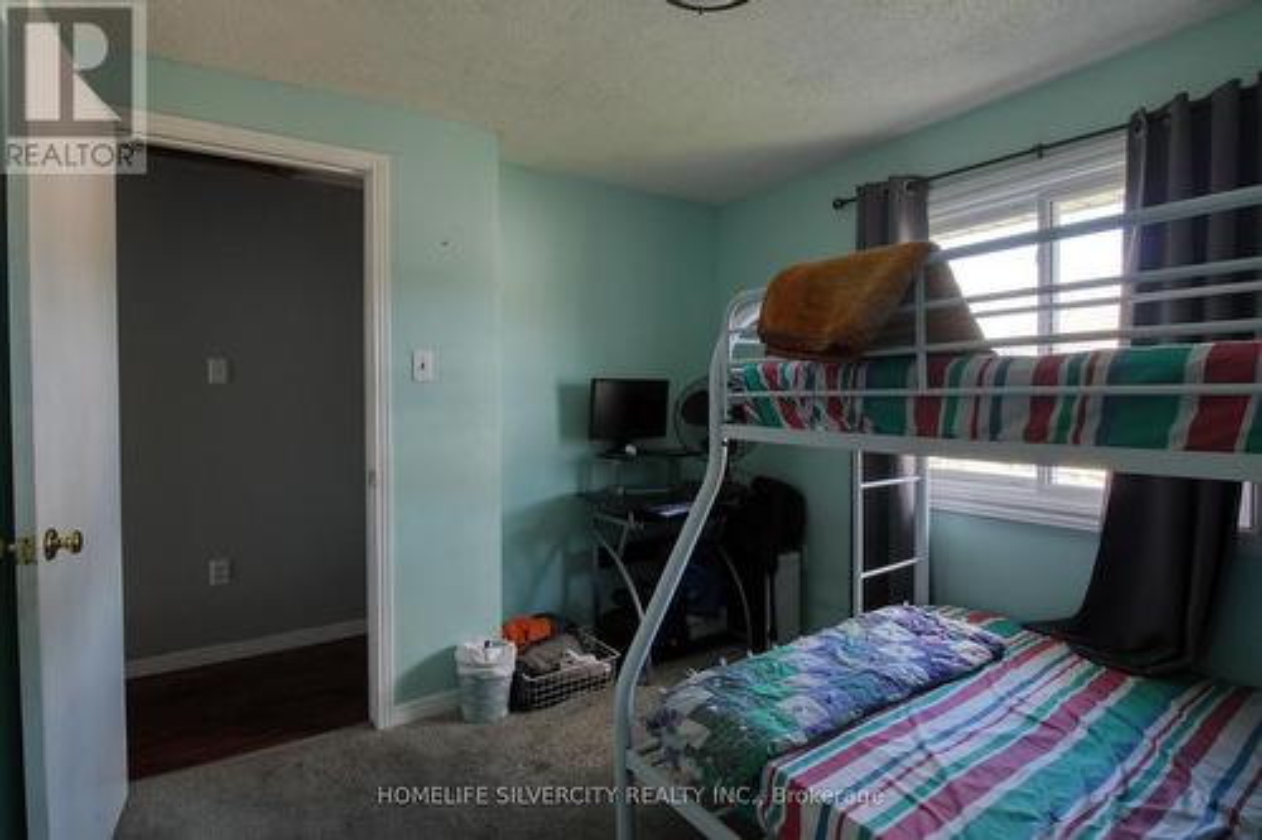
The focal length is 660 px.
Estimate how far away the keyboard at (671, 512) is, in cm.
287.5
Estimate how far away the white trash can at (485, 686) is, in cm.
253.3
